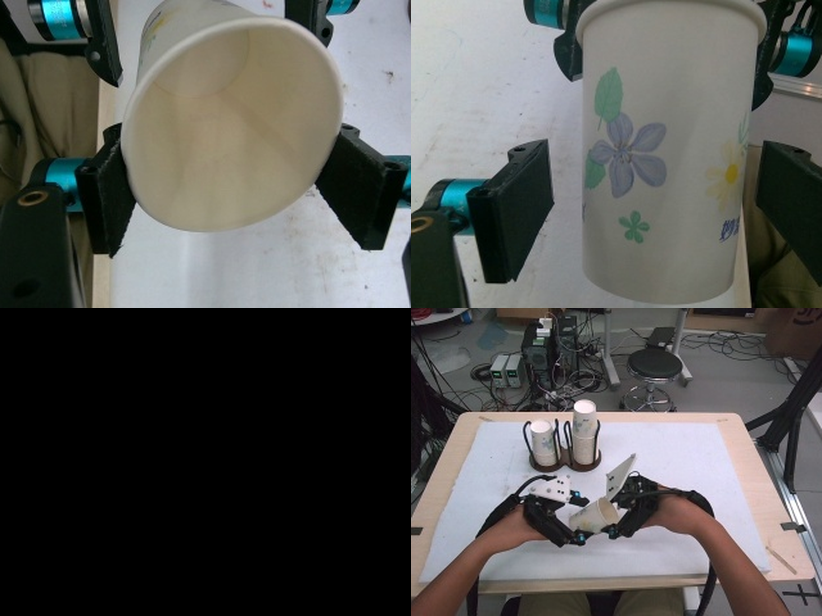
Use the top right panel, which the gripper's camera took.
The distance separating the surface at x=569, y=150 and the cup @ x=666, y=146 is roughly 0.187m.
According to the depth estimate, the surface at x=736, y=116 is 0.082m from the camera.
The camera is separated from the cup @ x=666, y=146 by 0.078m.
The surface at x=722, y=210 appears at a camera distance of 0.084m.
